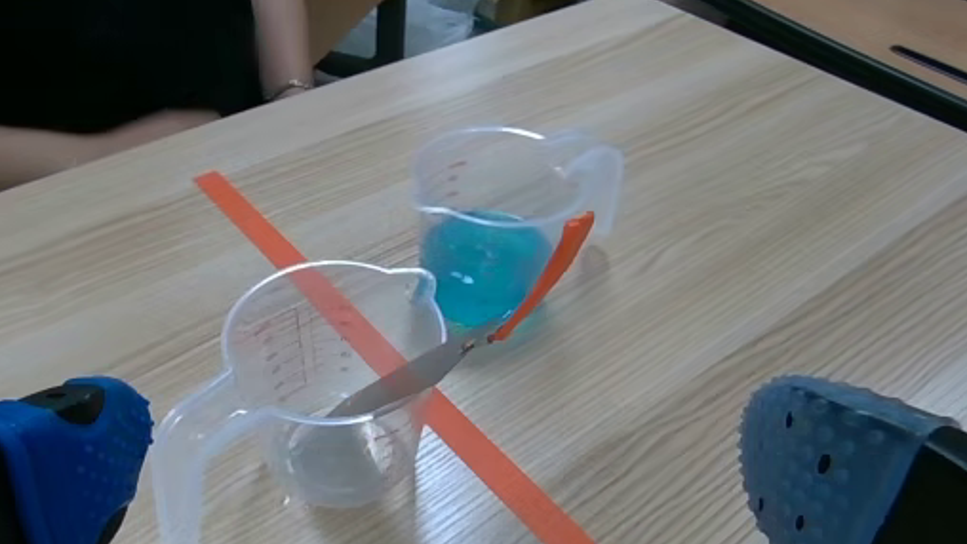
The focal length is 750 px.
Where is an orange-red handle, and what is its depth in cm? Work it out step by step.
Position in the image: (577, 229)
Edge pixels: (504, 339), (590, 211)
Size in pixels = √((590 − 504)² + (339 − 211)²) = 154 px
True size ≈ 8.4 cm
Depth = focal length × true size / size in pixels = 750 × 8.4 / 154 = 40.9 cm
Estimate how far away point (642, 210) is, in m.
0.515
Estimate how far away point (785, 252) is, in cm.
49.2
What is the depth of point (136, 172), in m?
0.524
